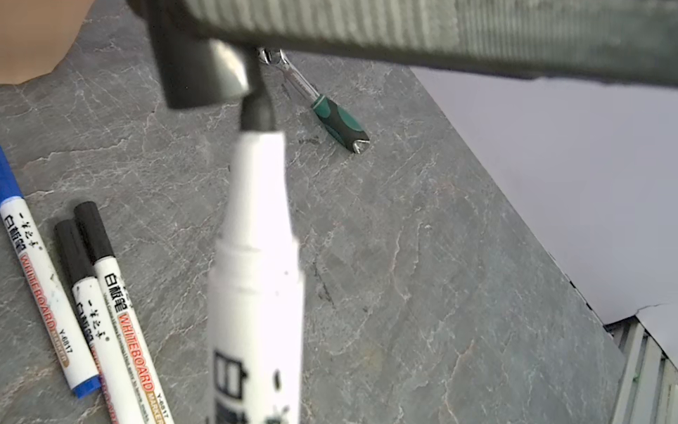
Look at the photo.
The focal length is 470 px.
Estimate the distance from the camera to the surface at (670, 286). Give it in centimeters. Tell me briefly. 65.9 centimeters.
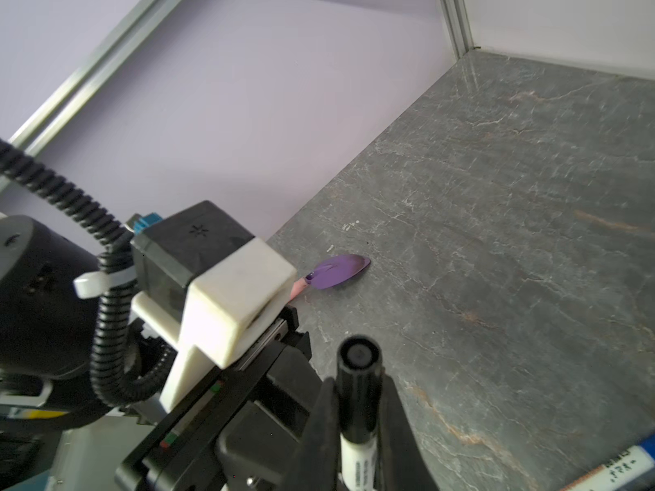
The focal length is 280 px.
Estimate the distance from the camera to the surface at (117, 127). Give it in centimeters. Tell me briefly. 49.8 centimeters.
